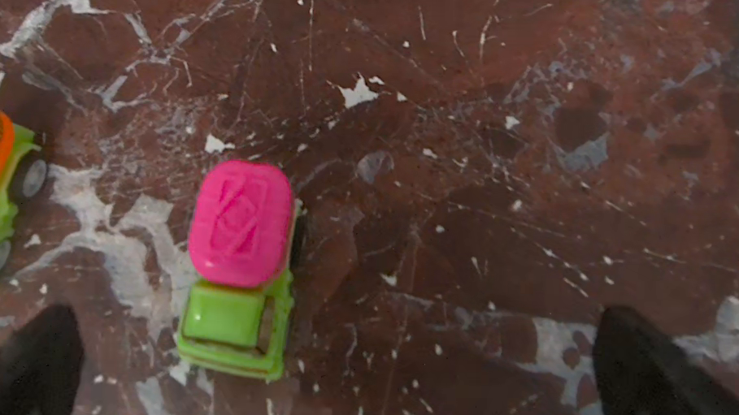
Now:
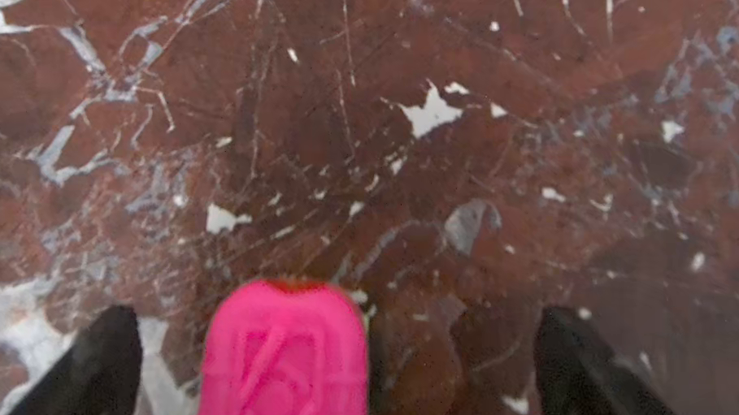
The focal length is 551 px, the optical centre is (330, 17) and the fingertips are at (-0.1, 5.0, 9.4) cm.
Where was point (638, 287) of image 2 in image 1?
[476, 217]
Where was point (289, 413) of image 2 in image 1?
[242, 222]
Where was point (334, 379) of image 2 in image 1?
[271, 209]
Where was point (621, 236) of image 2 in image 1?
[470, 184]
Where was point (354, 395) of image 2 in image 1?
[281, 220]
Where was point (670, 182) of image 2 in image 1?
[506, 154]
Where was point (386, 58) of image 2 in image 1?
[333, 56]
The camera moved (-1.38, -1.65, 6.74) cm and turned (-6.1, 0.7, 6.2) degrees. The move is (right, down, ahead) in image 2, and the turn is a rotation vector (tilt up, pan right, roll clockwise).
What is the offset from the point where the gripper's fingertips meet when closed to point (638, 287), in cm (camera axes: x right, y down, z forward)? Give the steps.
Same point in image 1: (476, 217)
Lens distortion: small
Corrected for the turn = (476, 217) rotated by (6.1, -0.7, -6.2) degrees = (481, 137)
Disparity in x = 481 − 638 = -157 px
Pixels from centre = 481 − 330 = 151 px
Depth = (focal length × move right − pixels from centre × move ahead) / disparity = (551 × (-1.38) − 151 × 6.74) / (-157) = (-760.38 − 1017.74) / (-157) = -1778.12 / (-157) = 11.3 cm
Right of the camera ≈ 6.3 cm
Down from the camera ≈ 5.2 cm
From the fingertips = (right, down, depth) − fingertips = (6.3, 5.2, 11.3) − (-0.1, 5.0, 9.4) = (6.4, 0.2, 1.9) cm
Between the fingers? no
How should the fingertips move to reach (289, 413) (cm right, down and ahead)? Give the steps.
Same point in image 1: (242, 222)
Lens distortion: small
Corrected for the turn = (242, 222) rotated by (6.1, -0.7, -6.2) degrees = (257, 166)
Disparity in y = 166 − 413 = -247 px
Pixels from centre = 166 − 17 = 149 px
Depth = (focal length × move down − pixels from centre × move ahead) / disparity = (551 × (-1.65) − 149 × 6.74) / (-247) = (-909.15 − 1004.26) / (-247) = -1913.41 / (-247) = 7.7 cm
Right of the camera ≈ -0.6 cm
Down from the camera ≈ 5.2 cm
From the fingertips = (right, down, depth) − fingertips = (-0.6, 5.2, 7.7) − (-0.1, 5.0, 9.4) = (-0.5, 0.2, -1.7) cm
Between the fingers? yes
